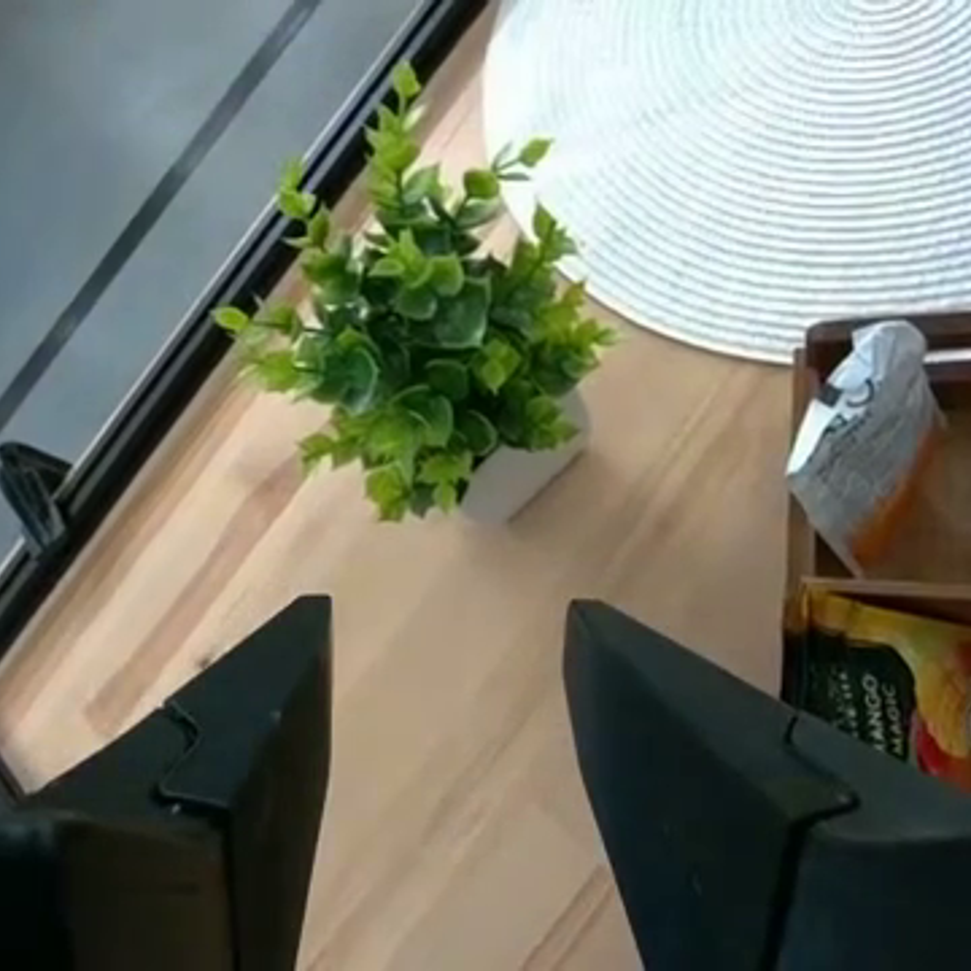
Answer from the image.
Advancing 30 cm: do the gripper fingertips pass the crumpled orange-and-white sachet? Answer: yes
gripper too close to the crumpled orange-and-white sachet. which way should it move sideways, left or right? Answer: left
Relative to the small green plant, tell me if the crumpled orange-and-white sachet is right or left in the image. Answer: right
What is the camera-frame offset (left/right, up/down, forward/back) of the yellow-orange packet at (918, 708) relative to the crumpled orange-and-white sachet at (864, 443)? I need it in centimetres. Answer: 0.8 to the right / 7.6 down / 1.4 back
Picture-wise, does getting the yellow-orange packet to the small green plant require moving it down or up? Answer: up
